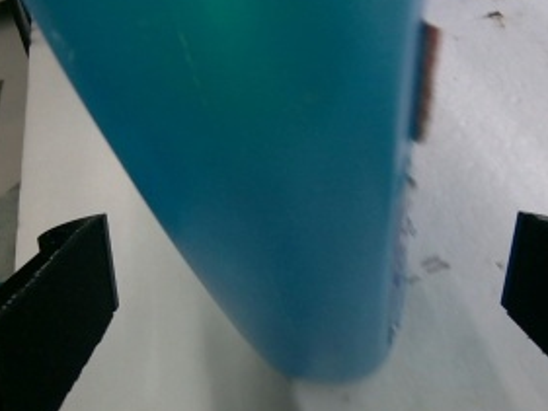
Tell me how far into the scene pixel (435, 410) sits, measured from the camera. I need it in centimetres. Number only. 12.5
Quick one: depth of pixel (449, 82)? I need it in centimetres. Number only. 19.5
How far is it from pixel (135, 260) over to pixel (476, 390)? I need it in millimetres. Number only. 131
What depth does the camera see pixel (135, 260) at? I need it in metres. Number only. 0.174
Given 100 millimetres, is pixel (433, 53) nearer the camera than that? No
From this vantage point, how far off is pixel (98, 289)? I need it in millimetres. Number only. 90
